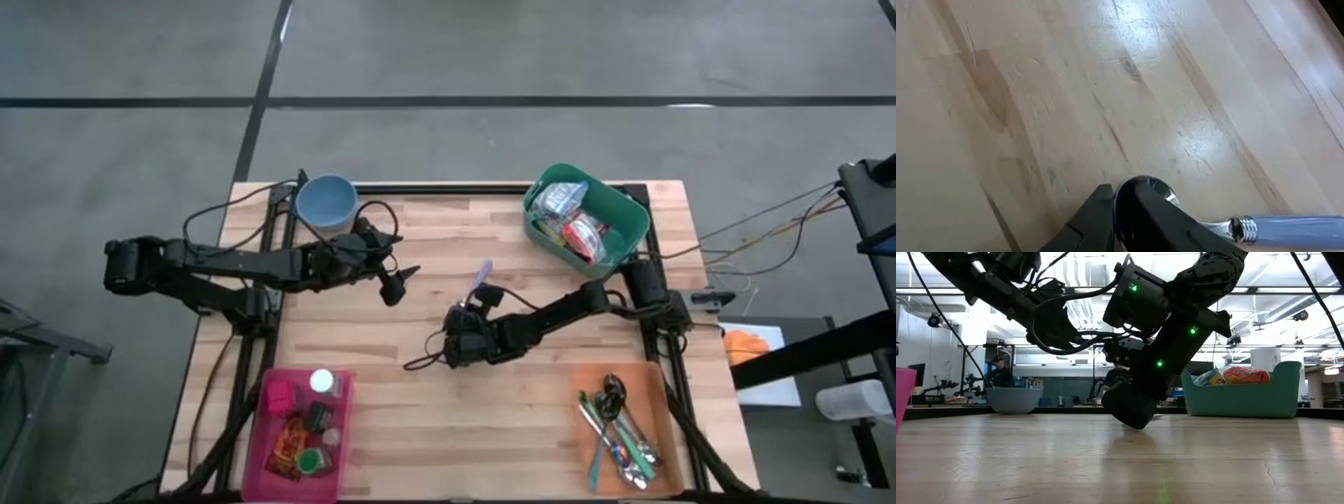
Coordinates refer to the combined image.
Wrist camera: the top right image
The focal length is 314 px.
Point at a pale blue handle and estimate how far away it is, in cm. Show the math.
Position in the image: (1300, 231)
Endpoints: (1303, 216), (1303, 246)
Apparent size = 246 - 216 = 30 px
True size ≈ 1.4 cm
Distance from the camera = focal length * true size / apparent size = 314 * 1.4 / 30 = 14.7 cm
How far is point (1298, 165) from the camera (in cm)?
15.8
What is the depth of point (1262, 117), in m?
0.159
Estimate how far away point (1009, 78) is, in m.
0.106
